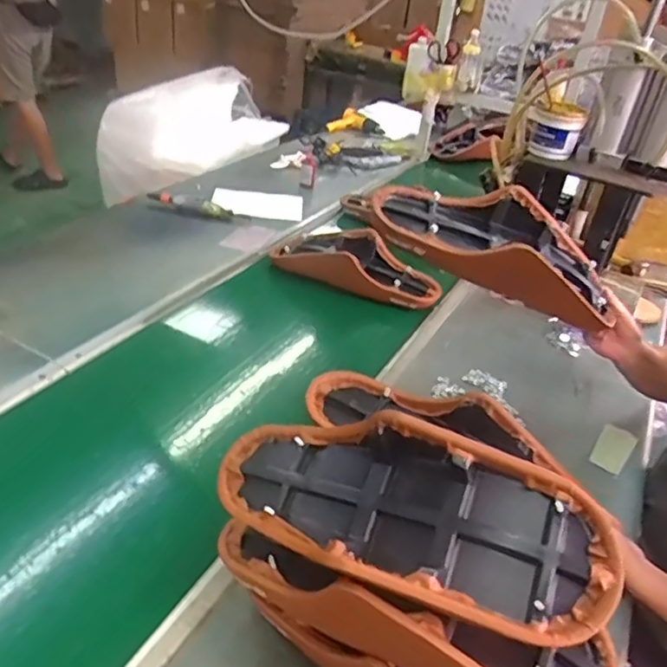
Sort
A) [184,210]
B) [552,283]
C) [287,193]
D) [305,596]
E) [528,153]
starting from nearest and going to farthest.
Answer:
[305,596], [552,283], [528,153], [184,210], [287,193]

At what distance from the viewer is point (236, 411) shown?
1.164 m

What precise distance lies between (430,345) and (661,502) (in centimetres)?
59.9

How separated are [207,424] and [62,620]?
0.404 meters

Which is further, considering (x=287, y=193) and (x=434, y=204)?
(x=287, y=193)

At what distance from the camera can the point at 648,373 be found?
120.4cm

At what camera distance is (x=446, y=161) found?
2708 mm

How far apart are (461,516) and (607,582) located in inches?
6.06

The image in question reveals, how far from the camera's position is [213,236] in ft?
6.007

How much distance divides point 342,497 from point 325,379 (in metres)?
0.281

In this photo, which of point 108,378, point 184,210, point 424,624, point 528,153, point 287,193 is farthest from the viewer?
point 287,193

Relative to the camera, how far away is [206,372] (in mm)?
1368

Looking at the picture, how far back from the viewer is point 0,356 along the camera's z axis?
3.922ft

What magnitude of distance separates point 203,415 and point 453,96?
1852mm

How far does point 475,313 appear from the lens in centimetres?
158.1

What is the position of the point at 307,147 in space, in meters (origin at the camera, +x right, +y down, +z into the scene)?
(-0.108, -0.784, 2.534)

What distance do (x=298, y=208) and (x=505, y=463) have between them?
5.229ft

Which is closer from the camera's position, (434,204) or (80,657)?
(80,657)

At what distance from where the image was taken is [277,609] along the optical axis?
2.422ft

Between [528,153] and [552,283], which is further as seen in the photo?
[528,153]

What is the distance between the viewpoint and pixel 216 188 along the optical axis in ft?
7.040

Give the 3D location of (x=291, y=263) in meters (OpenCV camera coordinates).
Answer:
(-0.117, -0.194, 1.669)

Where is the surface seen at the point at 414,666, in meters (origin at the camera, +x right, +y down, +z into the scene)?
(0.084, 0.343, 0.620)
